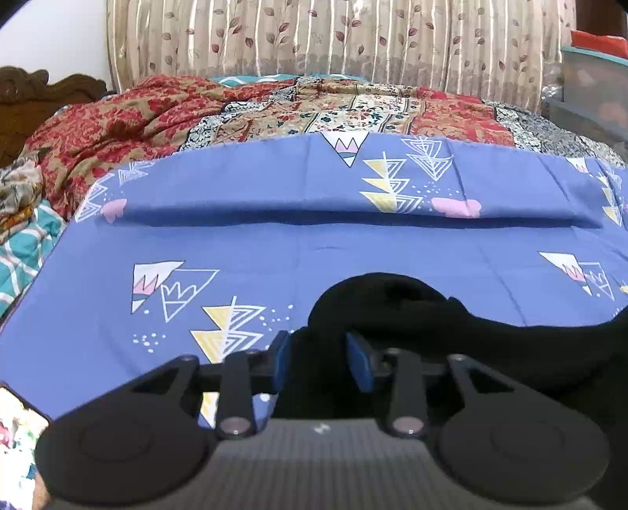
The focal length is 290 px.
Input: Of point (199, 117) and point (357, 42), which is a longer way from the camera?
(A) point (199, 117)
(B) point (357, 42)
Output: B
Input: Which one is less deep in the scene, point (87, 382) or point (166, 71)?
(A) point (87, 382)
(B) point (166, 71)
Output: A
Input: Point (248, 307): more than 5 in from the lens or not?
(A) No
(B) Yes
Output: B
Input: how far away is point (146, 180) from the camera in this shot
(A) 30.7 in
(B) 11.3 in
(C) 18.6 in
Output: C
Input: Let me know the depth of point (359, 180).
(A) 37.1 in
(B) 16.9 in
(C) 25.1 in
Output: B
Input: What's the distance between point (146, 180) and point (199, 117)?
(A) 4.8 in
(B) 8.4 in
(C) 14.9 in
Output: B
